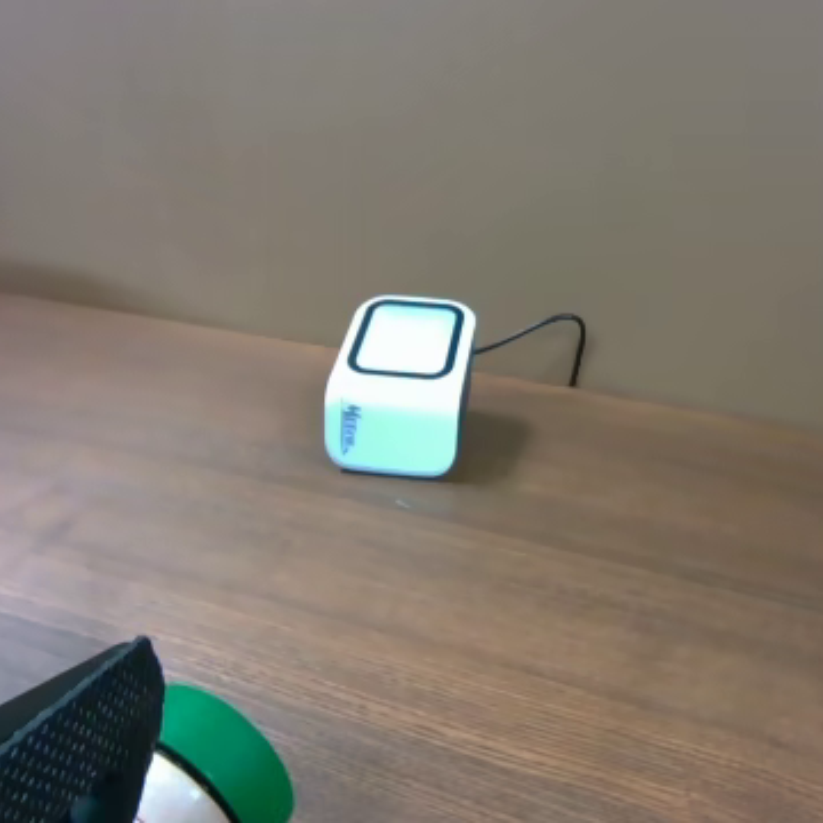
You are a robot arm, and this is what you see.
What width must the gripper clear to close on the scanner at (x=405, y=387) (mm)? 91
